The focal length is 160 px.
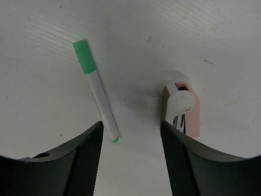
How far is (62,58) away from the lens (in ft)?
0.523

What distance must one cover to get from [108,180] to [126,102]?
0.476 ft

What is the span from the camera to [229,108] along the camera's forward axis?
184mm

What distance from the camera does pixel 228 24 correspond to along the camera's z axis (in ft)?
0.465

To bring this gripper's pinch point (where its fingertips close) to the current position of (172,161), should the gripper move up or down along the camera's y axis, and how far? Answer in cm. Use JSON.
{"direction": "down", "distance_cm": 2.2}

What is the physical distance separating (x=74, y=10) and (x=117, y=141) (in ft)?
0.505

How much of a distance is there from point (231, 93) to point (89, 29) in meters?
0.160

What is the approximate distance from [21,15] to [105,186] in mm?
249

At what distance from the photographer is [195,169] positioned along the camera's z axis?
0.214ft

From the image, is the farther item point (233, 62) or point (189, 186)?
point (233, 62)

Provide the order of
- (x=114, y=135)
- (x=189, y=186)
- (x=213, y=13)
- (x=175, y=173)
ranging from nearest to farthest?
(x=189, y=186), (x=175, y=173), (x=213, y=13), (x=114, y=135)

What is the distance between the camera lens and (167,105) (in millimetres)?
154

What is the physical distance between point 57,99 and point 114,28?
0.101 metres

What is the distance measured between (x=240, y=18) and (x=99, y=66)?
0.136 metres

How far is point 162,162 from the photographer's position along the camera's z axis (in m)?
0.228

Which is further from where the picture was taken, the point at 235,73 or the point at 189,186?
the point at 235,73

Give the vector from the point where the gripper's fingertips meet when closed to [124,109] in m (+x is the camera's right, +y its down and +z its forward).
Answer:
(-0.009, -0.007, 0.038)

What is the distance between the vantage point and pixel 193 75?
0.543 feet

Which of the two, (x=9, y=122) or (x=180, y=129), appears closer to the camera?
(x=180, y=129)

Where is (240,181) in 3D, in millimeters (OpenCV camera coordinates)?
(29, 22, 43)

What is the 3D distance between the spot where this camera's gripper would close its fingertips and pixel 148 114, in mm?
44

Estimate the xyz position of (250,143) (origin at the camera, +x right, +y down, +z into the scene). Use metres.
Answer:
(0.153, 0.057, 0.209)

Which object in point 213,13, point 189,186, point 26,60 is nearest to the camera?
point 189,186

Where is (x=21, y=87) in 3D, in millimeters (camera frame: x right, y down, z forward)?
(-125, -15, 176)

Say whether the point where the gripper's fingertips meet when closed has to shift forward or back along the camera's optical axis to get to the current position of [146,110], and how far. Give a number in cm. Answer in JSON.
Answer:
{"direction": "forward", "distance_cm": 3.8}

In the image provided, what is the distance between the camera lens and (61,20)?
14.3 centimetres

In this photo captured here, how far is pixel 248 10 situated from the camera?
5.37 inches
